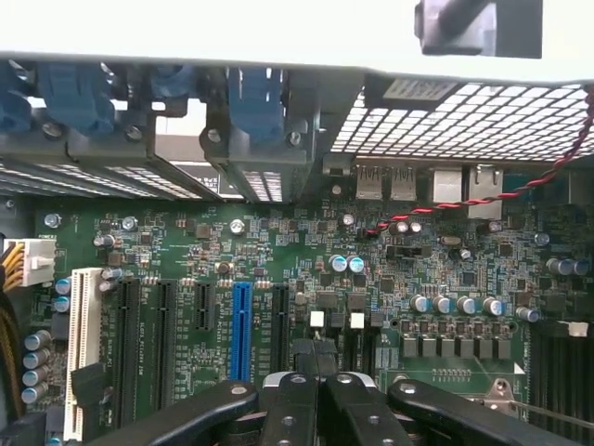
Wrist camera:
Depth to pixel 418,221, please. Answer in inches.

8.0

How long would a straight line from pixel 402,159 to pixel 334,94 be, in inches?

3.1

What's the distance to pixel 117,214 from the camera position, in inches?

7.9

